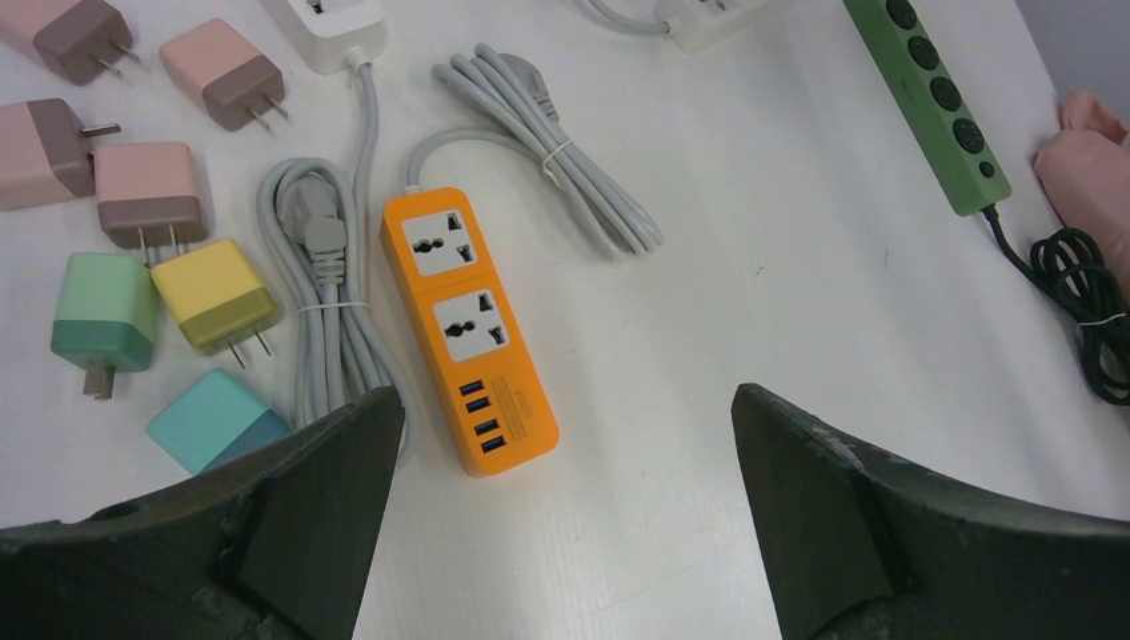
**Question:** Which way, rightward or leftward in the camera's view, must the teal plug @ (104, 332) be slid to knock into the orange power strip @ (484, 376)?
**Answer:** rightward

**Question:** Poking the teal plug so it drifts toward the long green power strip @ (936, 112): right or left side, as the camera sees it?
**Answer:** left

**Question:** Suppose something hits the long green power strip @ (936, 112) on the side opposite the orange power strip @ (484, 376). Does the long green power strip @ (936, 112) move right or left in the image?
**Answer:** left

**Question:** Scanning upward from the bottom edge of the image, which of the long green power strip @ (936, 112) or the orange power strip @ (484, 376) do you hit last?
**Answer:** the long green power strip

